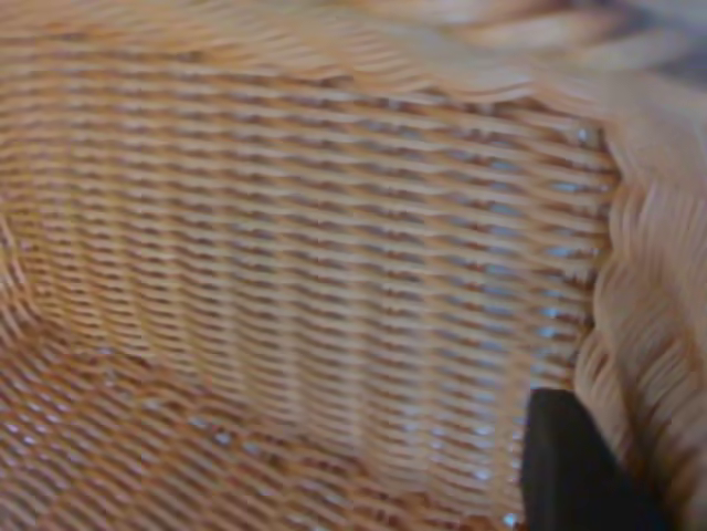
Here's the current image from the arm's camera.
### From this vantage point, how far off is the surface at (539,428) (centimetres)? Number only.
11.3

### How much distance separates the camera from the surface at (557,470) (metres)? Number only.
0.097

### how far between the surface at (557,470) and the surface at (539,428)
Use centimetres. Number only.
1.6

